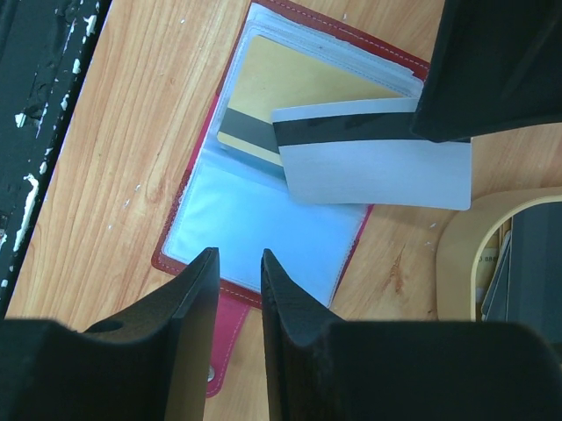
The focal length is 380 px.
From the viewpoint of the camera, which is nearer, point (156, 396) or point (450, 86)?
point (156, 396)

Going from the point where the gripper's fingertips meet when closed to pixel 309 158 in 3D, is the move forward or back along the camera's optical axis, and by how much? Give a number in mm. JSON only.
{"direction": "forward", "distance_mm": 35}

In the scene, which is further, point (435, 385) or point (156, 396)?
point (156, 396)

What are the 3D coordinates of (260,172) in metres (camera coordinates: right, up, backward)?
(-0.011, 0.021, -0.204)

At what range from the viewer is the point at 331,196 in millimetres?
194

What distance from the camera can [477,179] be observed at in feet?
0.73

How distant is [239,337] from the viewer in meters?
0.22

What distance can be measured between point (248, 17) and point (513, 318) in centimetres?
21.6

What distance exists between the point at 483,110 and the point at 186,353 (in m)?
0.12

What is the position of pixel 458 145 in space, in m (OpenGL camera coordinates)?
(0.071, 0.026, -0.156)

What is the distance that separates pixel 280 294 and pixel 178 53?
0.16 meters

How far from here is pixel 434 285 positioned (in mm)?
228

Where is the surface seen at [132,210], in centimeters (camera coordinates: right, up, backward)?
(-8.4, 0.0, -20.6)

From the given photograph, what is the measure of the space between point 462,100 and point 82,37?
18.6 centimetres

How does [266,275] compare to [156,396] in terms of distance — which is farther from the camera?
[266,275]

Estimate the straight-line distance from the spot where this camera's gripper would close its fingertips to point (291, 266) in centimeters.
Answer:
6.6

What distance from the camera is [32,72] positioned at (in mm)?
192

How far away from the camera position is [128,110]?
7.83 inches

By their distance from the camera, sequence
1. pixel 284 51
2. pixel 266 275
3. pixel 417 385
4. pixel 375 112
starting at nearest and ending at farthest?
pixel 417 385
pixel 266 275
pixel 375 112
pixel 284 51

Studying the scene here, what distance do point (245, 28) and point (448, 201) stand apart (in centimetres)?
13.2

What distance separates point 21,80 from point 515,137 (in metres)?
0.28

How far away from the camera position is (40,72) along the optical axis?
0.19 m

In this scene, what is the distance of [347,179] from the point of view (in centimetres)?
18.4

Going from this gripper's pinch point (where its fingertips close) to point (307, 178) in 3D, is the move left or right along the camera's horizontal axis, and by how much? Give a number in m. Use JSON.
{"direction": "right", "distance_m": 0.031}

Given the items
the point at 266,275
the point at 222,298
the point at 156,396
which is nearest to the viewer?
the point at 156,396

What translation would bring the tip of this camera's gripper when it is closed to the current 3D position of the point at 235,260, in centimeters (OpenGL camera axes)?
(-0.7, -0.9, -5.5)

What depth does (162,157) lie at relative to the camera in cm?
20.4
